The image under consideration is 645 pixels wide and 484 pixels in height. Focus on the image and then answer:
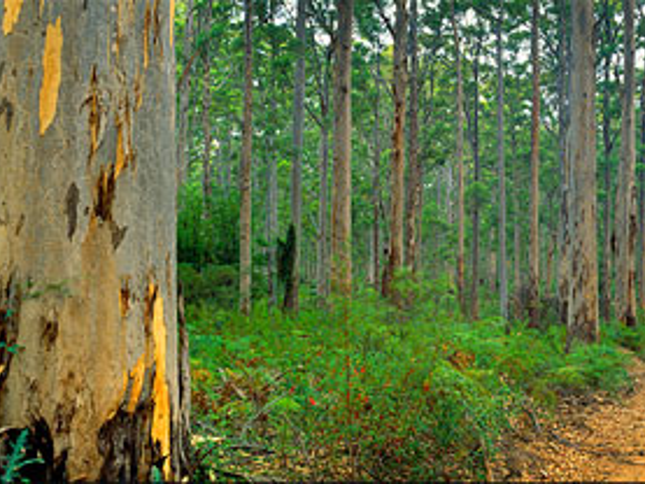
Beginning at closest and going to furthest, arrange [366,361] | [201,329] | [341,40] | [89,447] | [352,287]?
[89,447], [366,361], [352,287], [201,329], [341,40]

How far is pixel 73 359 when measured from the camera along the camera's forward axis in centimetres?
258

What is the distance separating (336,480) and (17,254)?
218cm

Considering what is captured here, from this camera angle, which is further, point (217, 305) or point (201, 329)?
point (217, 305)

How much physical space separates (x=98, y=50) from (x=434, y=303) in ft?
15.7

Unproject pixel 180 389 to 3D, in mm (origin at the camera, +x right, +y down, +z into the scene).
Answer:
(-593, 657, 2951)

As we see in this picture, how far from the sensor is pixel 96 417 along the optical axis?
2.58m

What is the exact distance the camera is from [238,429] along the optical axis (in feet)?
15.7

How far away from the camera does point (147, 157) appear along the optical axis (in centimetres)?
282

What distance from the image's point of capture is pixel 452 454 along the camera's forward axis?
4.16 meters

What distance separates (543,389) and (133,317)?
17.5 feet

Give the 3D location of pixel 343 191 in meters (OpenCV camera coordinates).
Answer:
(0.49, -0.97, 12.23)

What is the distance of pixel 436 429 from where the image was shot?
4.24 m

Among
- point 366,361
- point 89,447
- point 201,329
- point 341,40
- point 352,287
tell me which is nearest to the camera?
point 89,447

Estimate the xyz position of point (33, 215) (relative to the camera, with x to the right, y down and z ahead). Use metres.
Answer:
(-1.04, -0.10, 2.62)

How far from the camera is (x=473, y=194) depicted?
24.8 meters

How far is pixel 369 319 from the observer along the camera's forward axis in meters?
5.46

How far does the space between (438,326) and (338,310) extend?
101 cm

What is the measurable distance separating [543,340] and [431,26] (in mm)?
17775

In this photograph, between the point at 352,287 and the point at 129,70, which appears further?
the point at 352,287

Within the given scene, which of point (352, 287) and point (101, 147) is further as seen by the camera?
point (352, 287)

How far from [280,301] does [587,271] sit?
309 inches

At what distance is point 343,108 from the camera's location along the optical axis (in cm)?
1263
